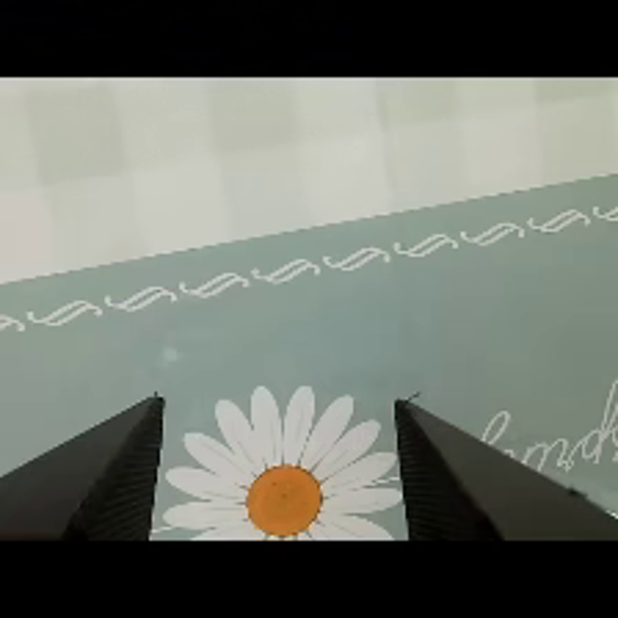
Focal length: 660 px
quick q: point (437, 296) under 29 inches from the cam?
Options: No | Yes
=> Yes
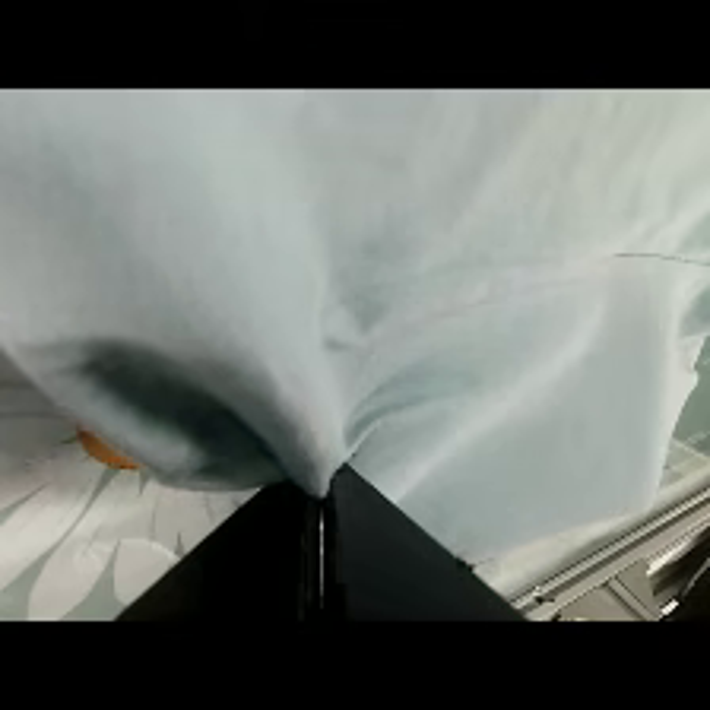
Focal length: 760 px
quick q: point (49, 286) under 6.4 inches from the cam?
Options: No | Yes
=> Yes
